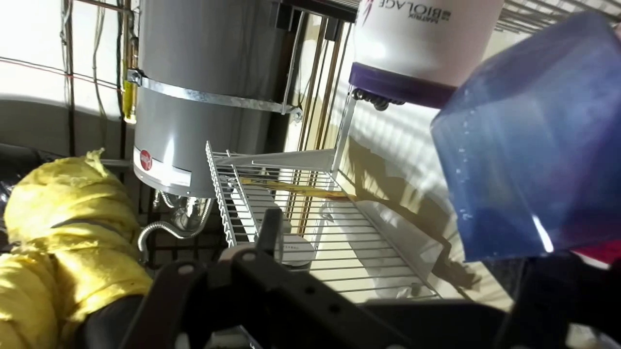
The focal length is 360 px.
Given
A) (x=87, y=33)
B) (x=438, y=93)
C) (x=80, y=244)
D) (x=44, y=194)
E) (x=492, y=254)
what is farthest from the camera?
(x=87, y=33)

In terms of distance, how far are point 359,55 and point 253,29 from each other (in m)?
0.97

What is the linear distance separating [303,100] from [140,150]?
1.985 ft

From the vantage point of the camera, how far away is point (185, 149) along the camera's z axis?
119.5cm

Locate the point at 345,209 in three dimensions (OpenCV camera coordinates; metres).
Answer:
(0.073, 0.072, 0.798)

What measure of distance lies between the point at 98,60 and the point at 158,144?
109.8 cm

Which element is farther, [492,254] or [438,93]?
[438,93]

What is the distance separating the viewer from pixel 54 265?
1.24 meters

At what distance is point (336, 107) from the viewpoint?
38.07 inches

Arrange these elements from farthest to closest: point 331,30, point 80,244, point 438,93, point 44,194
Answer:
point 44,194, point 80,244, point 331,30, point 438,93

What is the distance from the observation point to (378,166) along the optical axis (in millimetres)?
781

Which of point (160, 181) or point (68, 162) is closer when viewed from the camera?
point (160, 181)

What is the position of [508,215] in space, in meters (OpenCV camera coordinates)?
(0.061, 0.012, 0.111)

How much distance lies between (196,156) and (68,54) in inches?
49.23

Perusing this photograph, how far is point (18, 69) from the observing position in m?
1.83

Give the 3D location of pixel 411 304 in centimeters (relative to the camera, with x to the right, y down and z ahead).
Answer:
(2.6, 3.4, 9.6)

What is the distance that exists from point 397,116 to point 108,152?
2007 mm

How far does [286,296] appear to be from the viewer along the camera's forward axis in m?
0.09

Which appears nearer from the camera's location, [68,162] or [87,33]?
[68,162]

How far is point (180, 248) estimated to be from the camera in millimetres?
2202

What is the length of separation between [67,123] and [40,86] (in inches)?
8.81

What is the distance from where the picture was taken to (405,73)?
25.2cm

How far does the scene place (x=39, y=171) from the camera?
1.52 m
